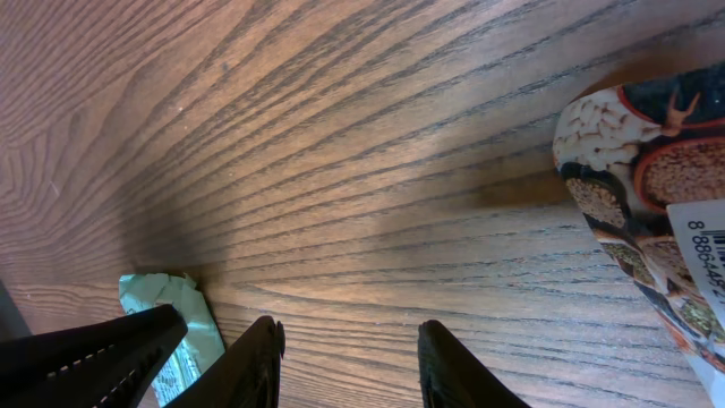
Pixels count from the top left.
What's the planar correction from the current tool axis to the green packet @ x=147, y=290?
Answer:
Shift 13.0 cm left and 7.1 cm down.
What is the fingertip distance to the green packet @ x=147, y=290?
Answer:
My estimate: 18.3 cm.
